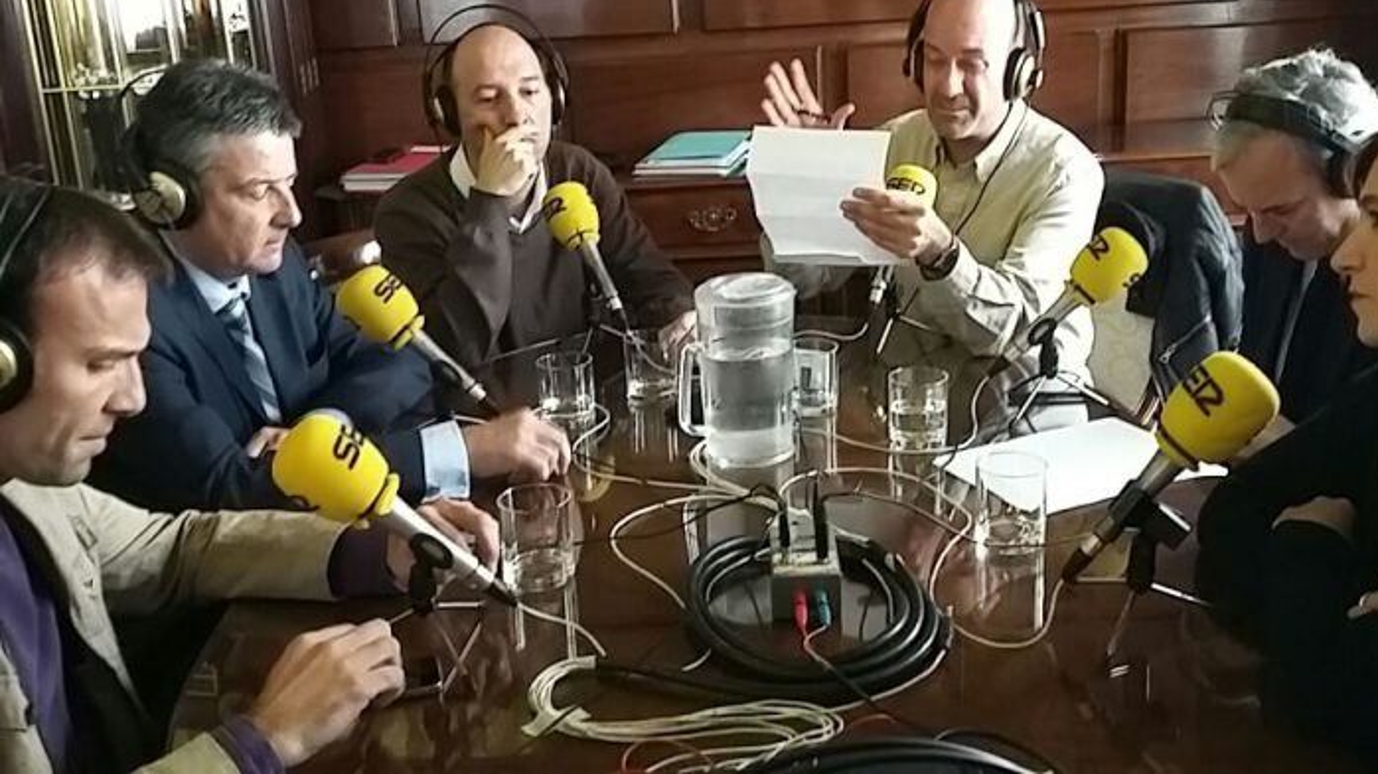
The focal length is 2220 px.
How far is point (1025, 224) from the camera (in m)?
3.357
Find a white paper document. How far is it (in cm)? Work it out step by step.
Position in the image: (1078, 461)
Edge pixels: (946, 466), (1223, 468)
Span in the image = √((1223 - 946)² + (468 - 466)²) = 277 px
Physical span ≈ 32.8 cm
Depth = focal length × physical span / span in the image = 2220 × 32.8 / 277 = 262.9 cm
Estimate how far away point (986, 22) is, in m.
3.377
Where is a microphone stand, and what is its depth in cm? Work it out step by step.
Position in the image: (1146, 561)
Edge pixels: (1112, 662), (1163, 504)
Span in the image = √((1163 - 1112)² + (662 - 504)²) = 166 px
Physical span ≈ 16.6 cm
Depth = focal length × physical span / span in the image = 2220 × 16.6 / 166 = 222.0 cm
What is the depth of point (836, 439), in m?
2.772
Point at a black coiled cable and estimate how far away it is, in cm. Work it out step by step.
Position in the image: (853, 664)
Edge pixels: (688, 603), (948, 646)
Span in the image = √((948 - 688)² + (646 - 603)²) = 264 px
Physical span ≈ 25.8 cm
Depth = focal length × physical span / span in the image = 2220 × 25.8 / 264 = 217.0 cm
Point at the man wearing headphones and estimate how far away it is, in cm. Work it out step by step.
Position in the image: (263, 322)
Edge pixels: (141, 101), (413, 500)
Span in the image = √((413 - 141)² + (500 - 101)²) = 483 px
Physical span ≈ 61.0 cm
Depth = focal length × physical span / span in the image = 2220 × 61.0 / 483 = 280.4 cm
